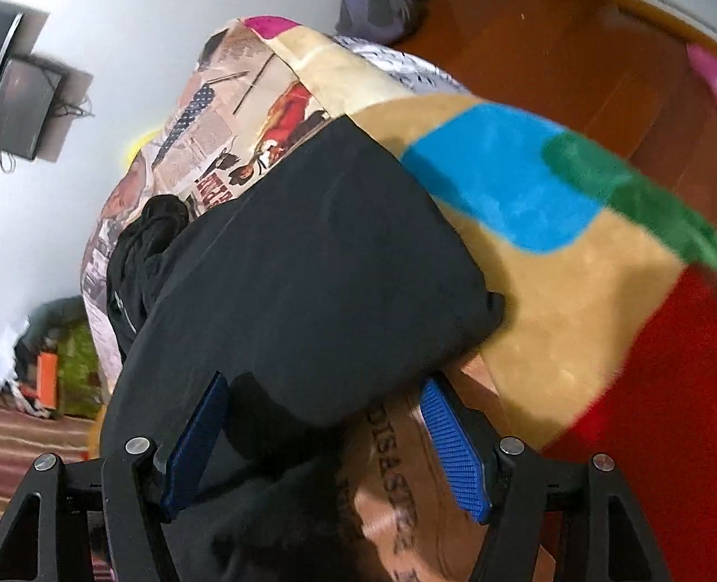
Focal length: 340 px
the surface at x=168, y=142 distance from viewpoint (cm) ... 51.4
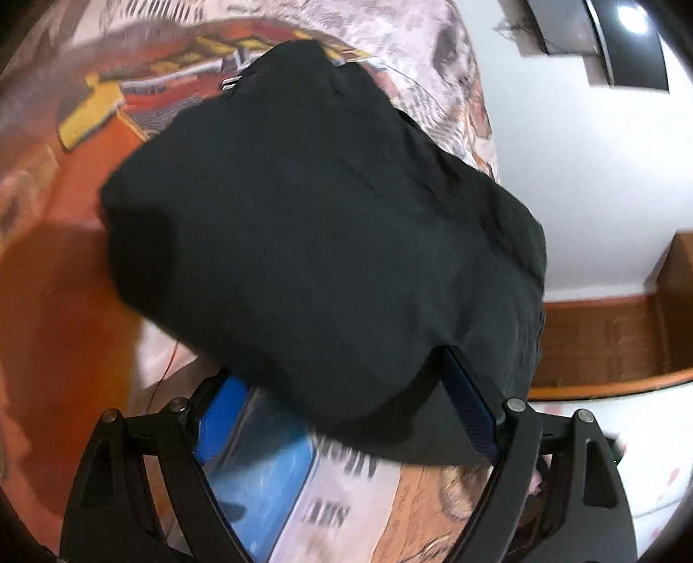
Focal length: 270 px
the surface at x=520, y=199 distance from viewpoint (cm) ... 129.0
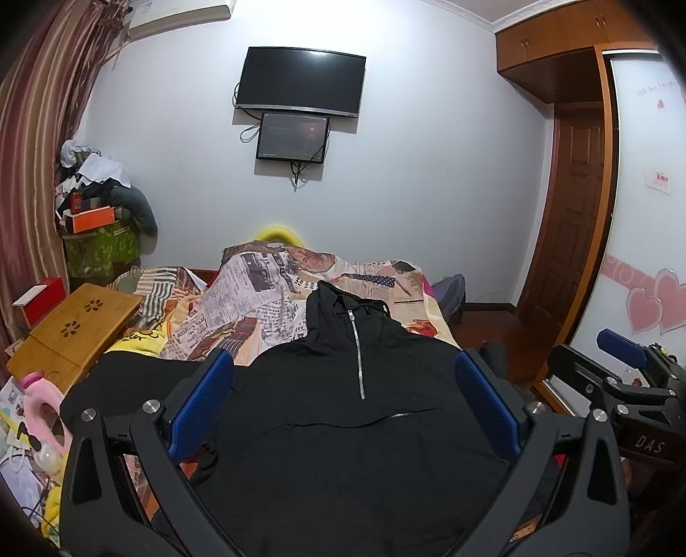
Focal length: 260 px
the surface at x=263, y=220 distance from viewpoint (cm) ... 154.5
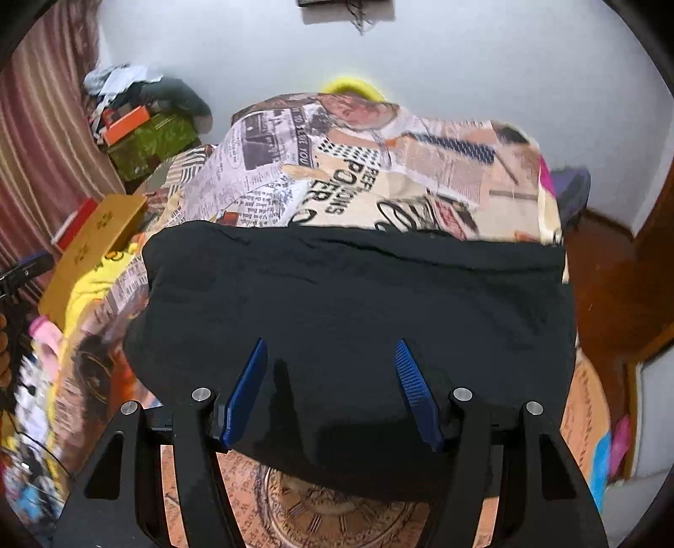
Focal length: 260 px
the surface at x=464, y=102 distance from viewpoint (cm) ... 88.5
